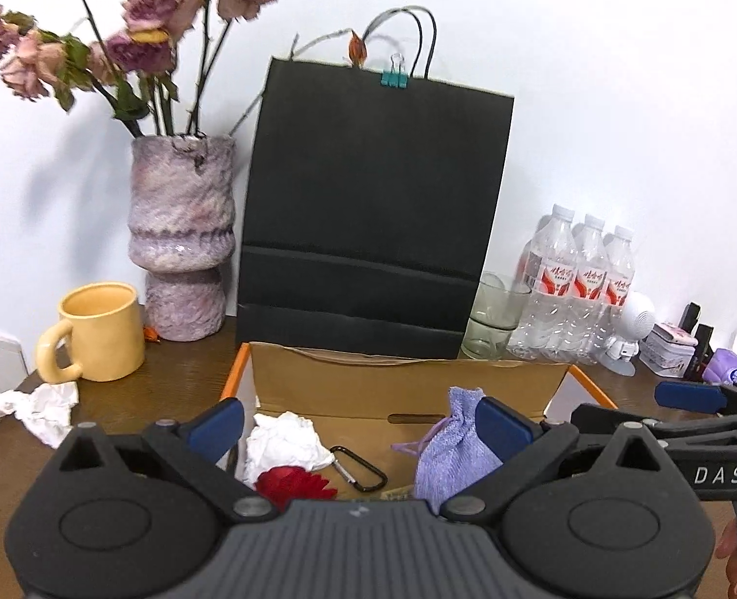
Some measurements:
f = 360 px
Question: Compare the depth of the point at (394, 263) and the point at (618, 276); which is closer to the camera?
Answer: The point at (394, 263).

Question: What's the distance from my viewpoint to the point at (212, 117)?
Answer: 0.403 metres.

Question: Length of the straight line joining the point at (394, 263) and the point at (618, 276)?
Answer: 0.362 metres.

